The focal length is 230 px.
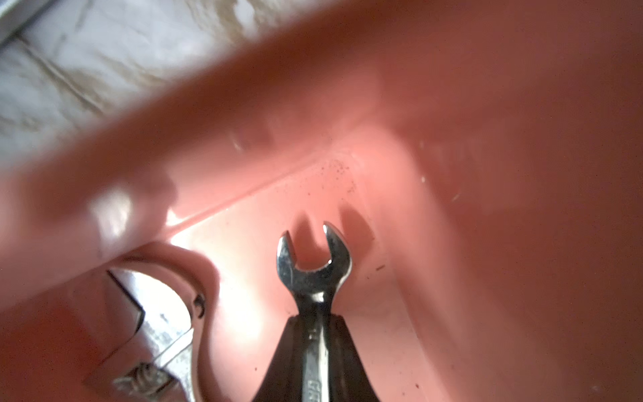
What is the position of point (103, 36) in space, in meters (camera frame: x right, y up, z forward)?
(-0.079, 0.056, 0.083)

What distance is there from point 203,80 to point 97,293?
9.3cm

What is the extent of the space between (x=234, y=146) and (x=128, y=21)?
55 mm

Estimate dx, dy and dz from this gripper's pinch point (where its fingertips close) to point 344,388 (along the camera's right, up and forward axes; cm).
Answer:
(0.7, 0.4, -3.6)

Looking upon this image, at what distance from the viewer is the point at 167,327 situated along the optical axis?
9.4 centimetres

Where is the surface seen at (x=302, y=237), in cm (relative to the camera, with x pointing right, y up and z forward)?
(-0.6, -1.5, 9.8)

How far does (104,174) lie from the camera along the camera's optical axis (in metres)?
0.09

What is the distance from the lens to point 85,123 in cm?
8.9

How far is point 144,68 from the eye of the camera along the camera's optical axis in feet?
0.28

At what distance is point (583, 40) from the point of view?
8.9cm

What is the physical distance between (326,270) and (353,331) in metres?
0.04

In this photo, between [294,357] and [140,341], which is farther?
[140,341]

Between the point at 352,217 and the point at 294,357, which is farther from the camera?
the point at 352,217

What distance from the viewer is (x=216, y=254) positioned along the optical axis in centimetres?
9.9

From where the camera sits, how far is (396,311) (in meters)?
0.11

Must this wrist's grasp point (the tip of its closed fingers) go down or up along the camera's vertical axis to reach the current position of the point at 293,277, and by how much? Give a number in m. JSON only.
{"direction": "up", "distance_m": 0.022}

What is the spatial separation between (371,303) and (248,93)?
10.1 cm

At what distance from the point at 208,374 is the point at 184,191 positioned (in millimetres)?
83

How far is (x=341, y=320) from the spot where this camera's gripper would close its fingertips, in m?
0.01

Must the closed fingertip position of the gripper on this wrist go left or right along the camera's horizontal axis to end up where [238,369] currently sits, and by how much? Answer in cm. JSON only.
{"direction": "left", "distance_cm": 3.9}

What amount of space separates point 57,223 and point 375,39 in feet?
0.49

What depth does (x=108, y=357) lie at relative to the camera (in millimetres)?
97

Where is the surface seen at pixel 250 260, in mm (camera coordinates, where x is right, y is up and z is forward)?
(-30, -25, 100)

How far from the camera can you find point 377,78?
88mm

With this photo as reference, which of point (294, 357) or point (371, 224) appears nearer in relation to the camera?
point (294, 357)
